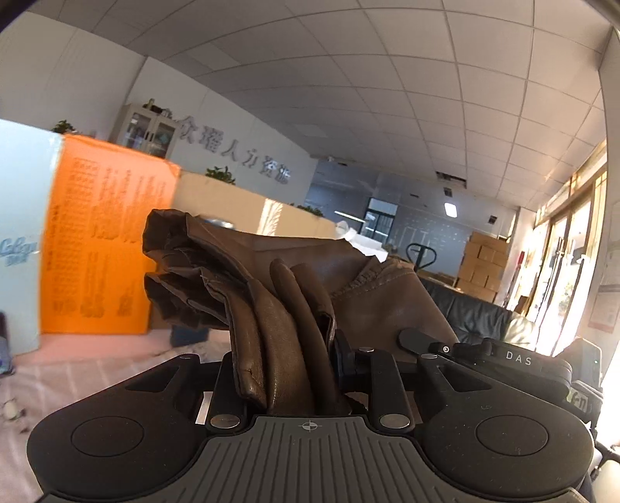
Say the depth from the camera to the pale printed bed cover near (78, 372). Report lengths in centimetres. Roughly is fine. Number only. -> 25
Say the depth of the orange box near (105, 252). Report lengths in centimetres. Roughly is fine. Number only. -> 33
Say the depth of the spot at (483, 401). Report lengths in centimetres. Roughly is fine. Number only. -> 6
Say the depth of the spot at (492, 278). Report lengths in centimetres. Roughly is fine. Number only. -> 337
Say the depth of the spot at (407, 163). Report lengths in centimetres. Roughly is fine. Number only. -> 471
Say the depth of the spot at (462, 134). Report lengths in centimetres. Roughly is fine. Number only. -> 289
